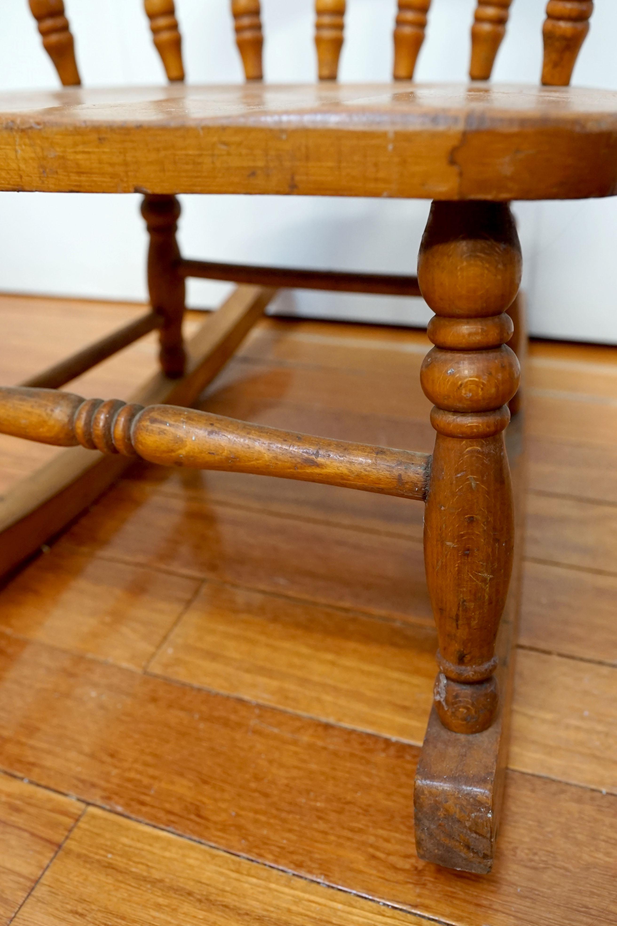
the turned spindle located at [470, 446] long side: 21 cm
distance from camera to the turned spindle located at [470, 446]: 43 cm
